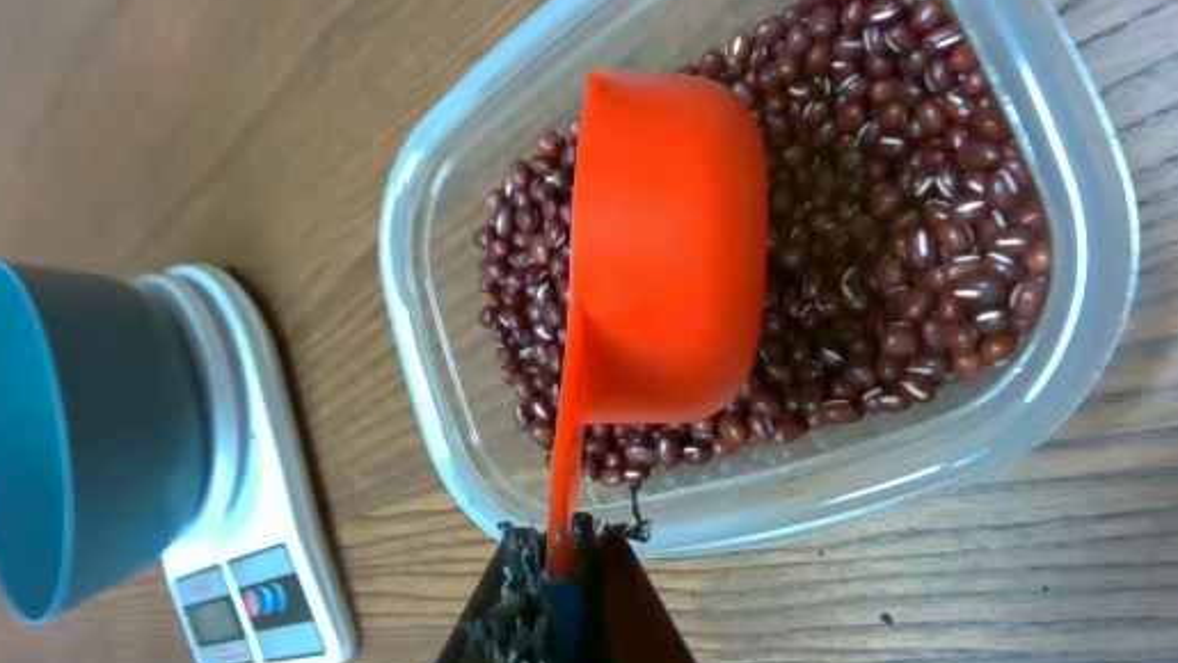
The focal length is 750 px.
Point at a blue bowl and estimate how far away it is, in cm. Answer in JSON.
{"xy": [85, 442], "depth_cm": 29.1}
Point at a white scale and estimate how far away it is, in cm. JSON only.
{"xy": [255, 586], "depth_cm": 37.1}
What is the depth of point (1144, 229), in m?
0.156
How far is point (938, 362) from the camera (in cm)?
14.3
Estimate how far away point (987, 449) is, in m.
0.114
